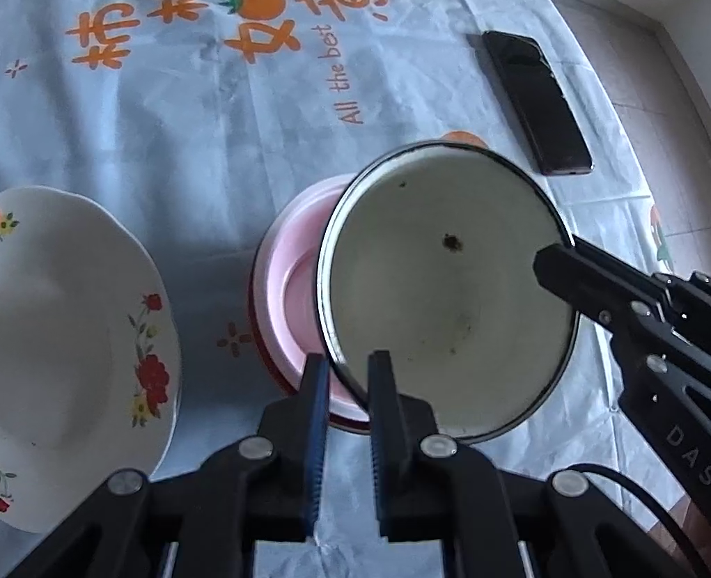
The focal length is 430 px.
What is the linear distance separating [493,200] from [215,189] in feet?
0.551

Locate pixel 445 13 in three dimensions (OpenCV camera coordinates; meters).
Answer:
(0.091, -0.272, 0.352)

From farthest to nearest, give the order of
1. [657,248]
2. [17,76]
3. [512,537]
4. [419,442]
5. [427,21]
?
1. [657,248]
2. [427,21]
3. [17,76]
4. [419,442]
5. [512,537]

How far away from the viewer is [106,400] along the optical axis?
19.0cm

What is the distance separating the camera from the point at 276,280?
179 millimetres

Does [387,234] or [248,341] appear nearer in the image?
[387,234]

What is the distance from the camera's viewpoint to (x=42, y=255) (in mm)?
188

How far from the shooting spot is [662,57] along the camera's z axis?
2209 millimetres

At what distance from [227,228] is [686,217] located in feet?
7.887

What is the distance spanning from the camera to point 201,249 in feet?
0.789

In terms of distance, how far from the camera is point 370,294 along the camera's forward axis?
7.27 inches

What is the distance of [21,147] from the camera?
0.703 ft

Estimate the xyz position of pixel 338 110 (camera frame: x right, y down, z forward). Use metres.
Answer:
(-0.012, -0.129, 0.289)

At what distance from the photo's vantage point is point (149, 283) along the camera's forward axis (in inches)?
7.40

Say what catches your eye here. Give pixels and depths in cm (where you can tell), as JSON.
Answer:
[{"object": "pink bowl", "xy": [292, 283]}, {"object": "pale blue cloth", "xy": [83, 116], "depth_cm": 23.2}, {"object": "white flowered plate", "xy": [35, 346], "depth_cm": 18.6}]

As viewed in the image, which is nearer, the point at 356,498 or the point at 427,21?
the point at 356,498

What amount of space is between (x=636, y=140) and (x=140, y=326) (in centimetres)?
232.2

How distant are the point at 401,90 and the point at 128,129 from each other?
208mm
